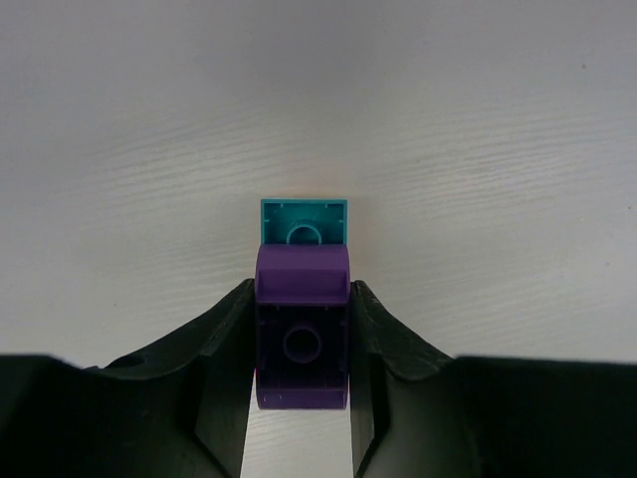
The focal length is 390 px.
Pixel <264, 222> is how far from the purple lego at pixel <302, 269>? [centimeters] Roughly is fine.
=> 3 cm
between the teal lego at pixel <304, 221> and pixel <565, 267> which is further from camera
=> pixel <565, 267>
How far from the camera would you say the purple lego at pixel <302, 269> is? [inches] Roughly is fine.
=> 5 in
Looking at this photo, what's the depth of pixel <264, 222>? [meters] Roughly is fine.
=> 0.15 m
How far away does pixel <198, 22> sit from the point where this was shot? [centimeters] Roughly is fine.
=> 17 cm
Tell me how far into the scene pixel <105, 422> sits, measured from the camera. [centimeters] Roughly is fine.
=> 5 cm
